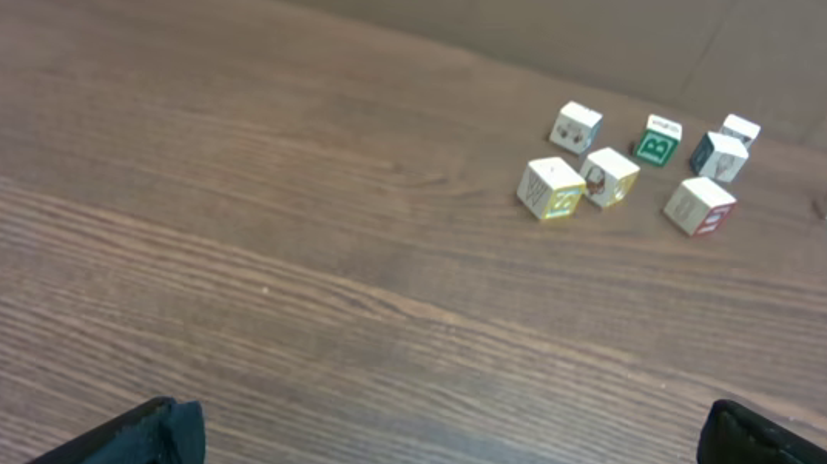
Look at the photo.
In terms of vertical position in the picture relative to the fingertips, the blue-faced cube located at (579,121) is further up.
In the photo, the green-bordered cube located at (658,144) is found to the right of the gripper.
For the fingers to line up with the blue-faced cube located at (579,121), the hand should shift 5 in to the right.
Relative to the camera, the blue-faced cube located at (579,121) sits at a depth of 16 in.
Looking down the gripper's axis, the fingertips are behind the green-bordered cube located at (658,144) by 14 in.
